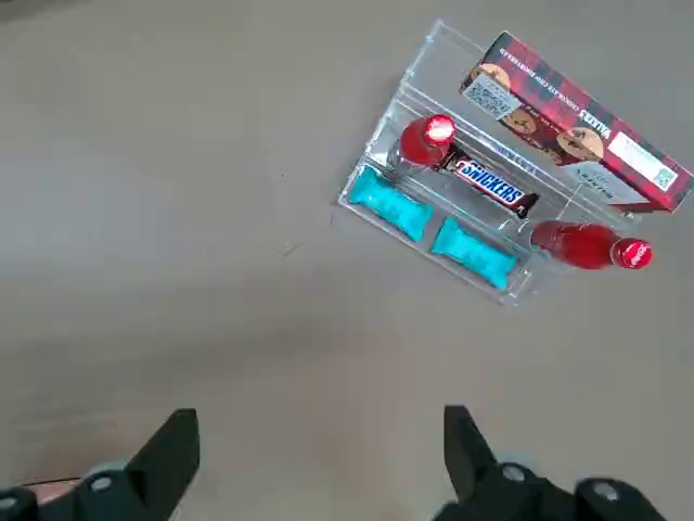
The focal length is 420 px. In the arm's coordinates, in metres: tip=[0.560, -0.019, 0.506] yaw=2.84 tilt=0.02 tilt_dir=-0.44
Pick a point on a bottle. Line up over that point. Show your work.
Bottle: at (589, 246)
Spot straight below the gripper: (351, 261)
Error right in the picture ≈ 0.254 m
Error up in the picture ≈ 0.036 m
Picture right, in the arm's axes = (cos(yaw), sin(yaw)) = (cos(2.84), sin(2.84)) = (-0.955, 0.297)
Picture up, in the arm's axes = (-sin(yaw), cos(yaw)) = (-0.297, -0.955)
Move = error right × picture right + error up × picture up = 0.254 × (-0.955, 0.297) + 0.036 × (-0.297, -0.955) = (-0.253, 0.041) m
Target = tip + move = (0.560, -0.019) + (-0.253, 0.041) = (0.307, 0.022) m
Length of the move = √((-0.253)² + 0.041²) = 0.256 m
Lined up before moving (within 0.02 m)? 0.256 ≥ 0.02, so no
